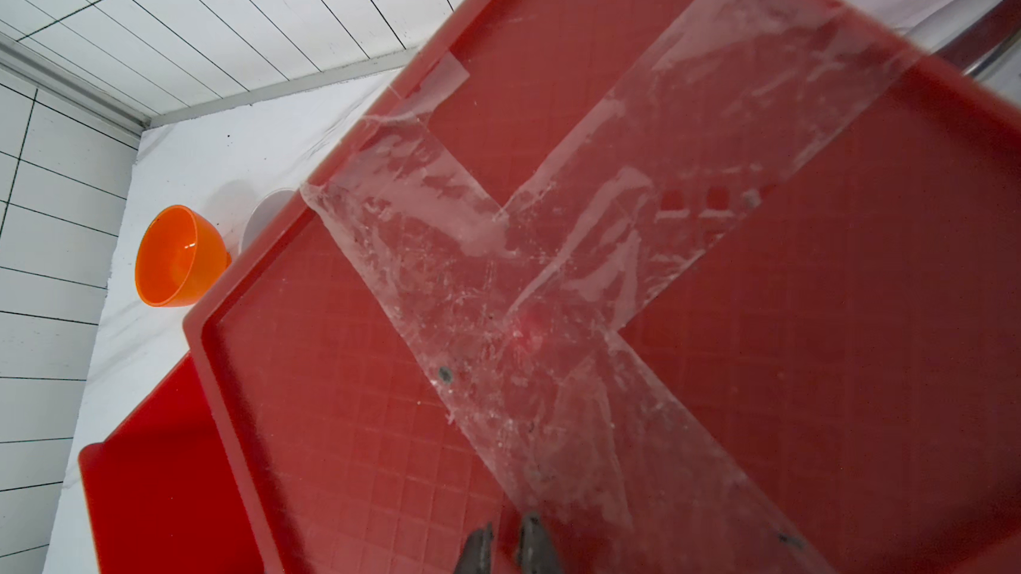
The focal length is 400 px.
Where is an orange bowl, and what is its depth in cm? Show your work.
Position in the image: (165, 259)
Edge pixels: (143, 302), (208, 221)
Apparent span = sqrt((208 - 143)^2 + (302 - 221)^2) = 104 px
Physical span: about 11.5 cm
Distance from the camera = focal length * physical span / apparent span = 400 * 11.5 / 104 = 44.2 cm
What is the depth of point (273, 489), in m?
0.130
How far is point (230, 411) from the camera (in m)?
0.138
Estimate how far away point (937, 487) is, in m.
0.075
